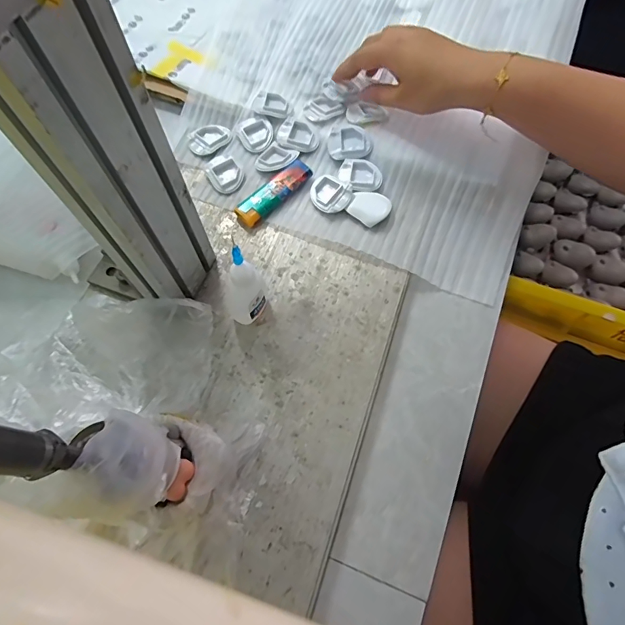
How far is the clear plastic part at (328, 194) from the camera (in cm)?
37.7
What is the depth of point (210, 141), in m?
0.404
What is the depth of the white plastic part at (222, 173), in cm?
38.7
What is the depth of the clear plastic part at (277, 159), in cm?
39.1
